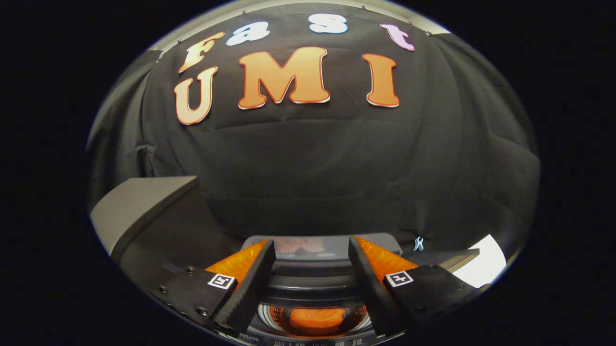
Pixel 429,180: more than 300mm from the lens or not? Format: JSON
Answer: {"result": true}
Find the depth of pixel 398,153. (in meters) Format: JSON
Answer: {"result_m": 0.644}
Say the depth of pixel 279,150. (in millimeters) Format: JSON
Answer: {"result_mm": 635}
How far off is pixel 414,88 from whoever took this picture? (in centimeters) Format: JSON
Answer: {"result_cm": 49.3}
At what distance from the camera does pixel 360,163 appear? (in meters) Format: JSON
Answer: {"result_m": 0.664}
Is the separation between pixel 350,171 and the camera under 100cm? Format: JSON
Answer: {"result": true}
